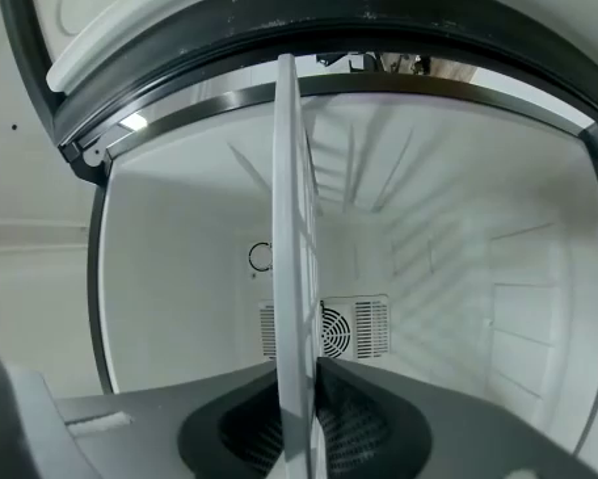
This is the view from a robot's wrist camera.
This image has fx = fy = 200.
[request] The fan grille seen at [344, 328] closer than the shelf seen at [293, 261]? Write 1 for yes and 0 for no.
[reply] 0
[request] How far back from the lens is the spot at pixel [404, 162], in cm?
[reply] About 15 cm.
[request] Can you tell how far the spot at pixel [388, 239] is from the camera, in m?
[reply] About 0.28 m.
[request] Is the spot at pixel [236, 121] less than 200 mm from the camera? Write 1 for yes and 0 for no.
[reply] 1
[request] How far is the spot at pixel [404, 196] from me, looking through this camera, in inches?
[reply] About 8 in.
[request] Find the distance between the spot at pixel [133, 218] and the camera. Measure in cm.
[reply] About 15 cm.
